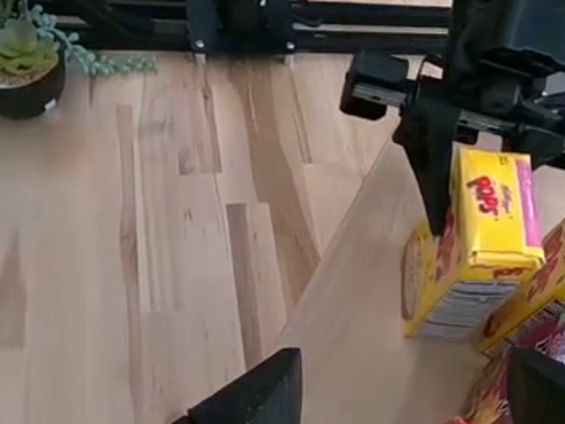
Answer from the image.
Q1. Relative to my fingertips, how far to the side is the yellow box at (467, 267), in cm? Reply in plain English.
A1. In the left-right direction, the yellow box at (467, 267) is displaced from the claw by 4.7 centimetres to the right.

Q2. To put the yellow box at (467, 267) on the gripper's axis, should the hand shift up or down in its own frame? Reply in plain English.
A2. In the gripper frame, the vertical direction toward the yellow box at (467, 267) is down.

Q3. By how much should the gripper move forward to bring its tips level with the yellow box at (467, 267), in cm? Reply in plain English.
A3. Along where the gripper points, the separation between its tips and the yellow box at (467, 267) is 17.0 centimetres.

